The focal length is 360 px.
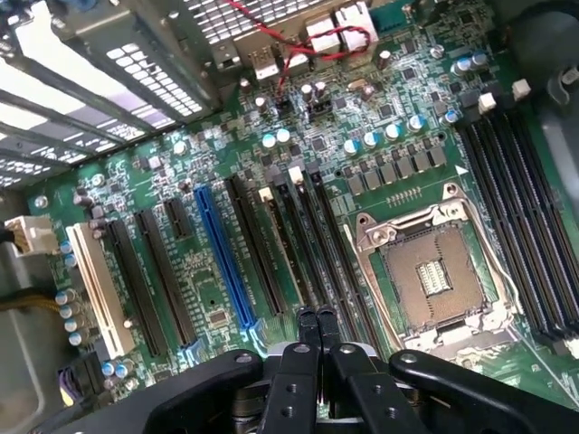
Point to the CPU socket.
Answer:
[434,271]

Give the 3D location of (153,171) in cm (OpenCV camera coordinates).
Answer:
(-8.7, -3.2, 22.9)

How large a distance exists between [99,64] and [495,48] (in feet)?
0.718

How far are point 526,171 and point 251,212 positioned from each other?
0.167 m

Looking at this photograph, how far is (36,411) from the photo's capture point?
198 millimetres

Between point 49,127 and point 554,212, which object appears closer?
point 49,127

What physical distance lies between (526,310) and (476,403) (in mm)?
159

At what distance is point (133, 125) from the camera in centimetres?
20.2

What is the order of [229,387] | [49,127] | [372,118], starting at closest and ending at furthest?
[229,387]
[49,127]
[372,118]

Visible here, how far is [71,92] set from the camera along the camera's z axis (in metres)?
0.149

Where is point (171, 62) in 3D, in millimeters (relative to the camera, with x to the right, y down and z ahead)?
(-51, -69, 154)

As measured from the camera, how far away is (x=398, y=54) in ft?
0.715

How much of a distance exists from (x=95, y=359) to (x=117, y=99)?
16.3 cm

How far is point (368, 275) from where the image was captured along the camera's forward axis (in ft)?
0.715

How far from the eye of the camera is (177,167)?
228 mm

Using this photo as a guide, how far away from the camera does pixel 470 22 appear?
0.707 ft

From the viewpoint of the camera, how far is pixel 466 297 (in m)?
0.213

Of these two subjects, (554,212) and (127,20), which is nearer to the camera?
(127,20)
